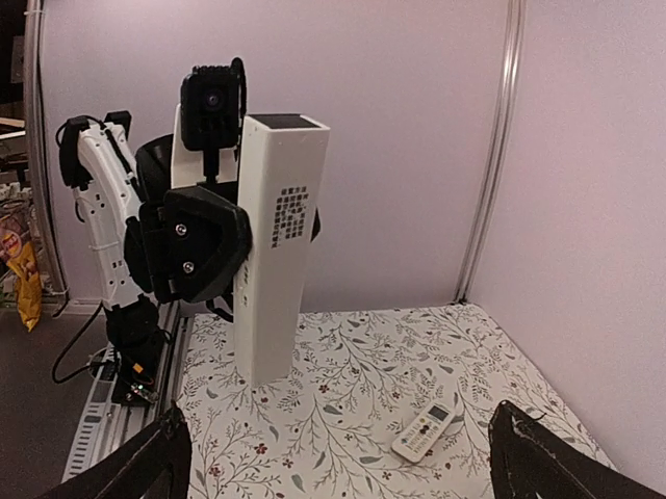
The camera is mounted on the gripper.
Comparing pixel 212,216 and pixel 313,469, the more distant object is pixel 313,469.
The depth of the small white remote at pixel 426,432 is 47.5 cm.
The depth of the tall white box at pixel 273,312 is 16.5 cm.
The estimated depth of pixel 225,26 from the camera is 54.7 cm.
